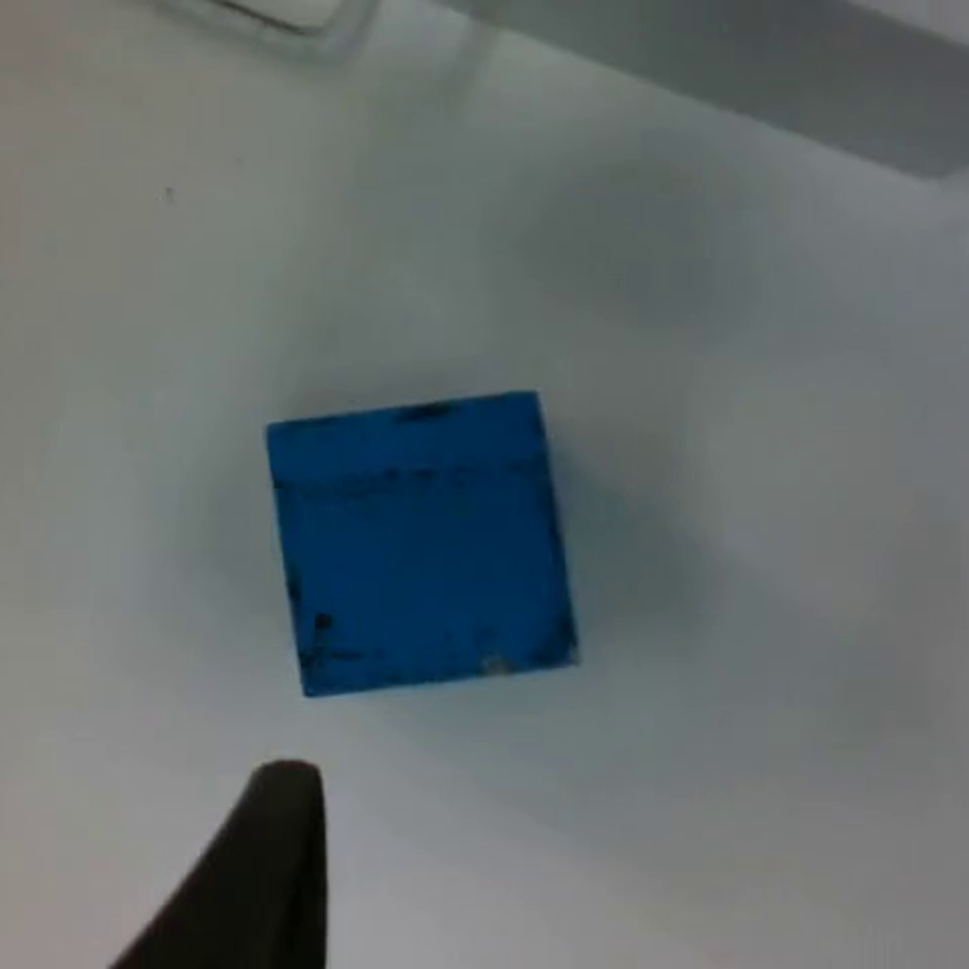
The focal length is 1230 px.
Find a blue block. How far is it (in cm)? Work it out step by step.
Location: (426, 576)
Edge pixels: (286, 563), (558, 525)
Size in pixels = sqrt((558 - 286)^2 + (563 - 525)^2) = 275 px
Actual size ≈ 4.8 cm
Depth = focal length * actual size / size in pixels = 1230 * 4.8 / 275 = 21.5 cm
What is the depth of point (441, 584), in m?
0.21
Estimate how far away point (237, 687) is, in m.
0.26
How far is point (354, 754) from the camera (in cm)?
26.0
